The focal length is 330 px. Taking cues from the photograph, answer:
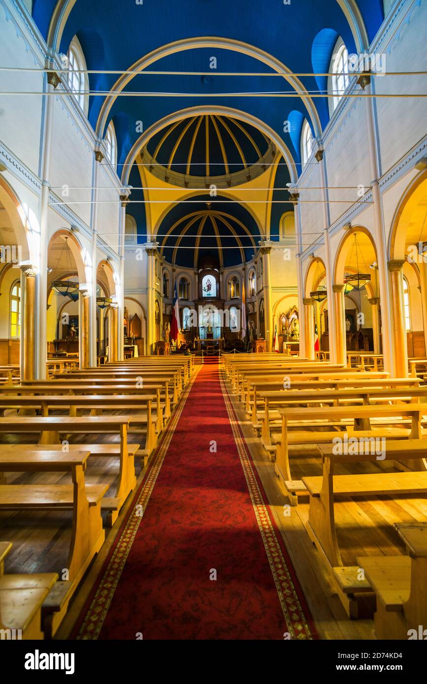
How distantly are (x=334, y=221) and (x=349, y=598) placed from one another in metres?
10.5

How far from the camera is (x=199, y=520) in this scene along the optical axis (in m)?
2.58

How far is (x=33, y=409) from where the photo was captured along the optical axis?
624 cm

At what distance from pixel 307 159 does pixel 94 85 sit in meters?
7.89

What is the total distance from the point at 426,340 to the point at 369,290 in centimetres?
482

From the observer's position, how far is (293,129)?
1366 centimetres

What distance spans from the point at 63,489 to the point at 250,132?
21002 mm

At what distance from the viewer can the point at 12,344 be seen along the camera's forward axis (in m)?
14.1

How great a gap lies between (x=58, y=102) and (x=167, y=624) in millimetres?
10442

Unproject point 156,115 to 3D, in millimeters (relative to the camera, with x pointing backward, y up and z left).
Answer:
(-14383, 9741, 2454)

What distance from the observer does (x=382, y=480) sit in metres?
2.25

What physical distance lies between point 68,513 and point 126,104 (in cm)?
1448

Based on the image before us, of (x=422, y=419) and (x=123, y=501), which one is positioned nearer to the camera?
(x=123, y=501)

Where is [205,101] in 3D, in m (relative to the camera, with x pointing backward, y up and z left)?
(-14.95, 10.74, 0.35)

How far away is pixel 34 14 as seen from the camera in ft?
22.8

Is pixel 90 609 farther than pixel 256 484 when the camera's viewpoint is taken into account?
No

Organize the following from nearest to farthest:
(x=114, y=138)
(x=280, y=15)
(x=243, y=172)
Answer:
(x=280, y=15) → (x=114, y=138) → (x=243, y=172)

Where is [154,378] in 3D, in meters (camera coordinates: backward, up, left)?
(-5.69, -0.62, 1.00)

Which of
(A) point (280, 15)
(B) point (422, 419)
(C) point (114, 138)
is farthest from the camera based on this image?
(C) point (114, 138)

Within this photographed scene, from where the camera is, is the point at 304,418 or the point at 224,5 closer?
the point at 304,418

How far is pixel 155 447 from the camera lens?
171 inches

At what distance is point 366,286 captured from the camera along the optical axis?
16.0 meters

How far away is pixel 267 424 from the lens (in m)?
4.16
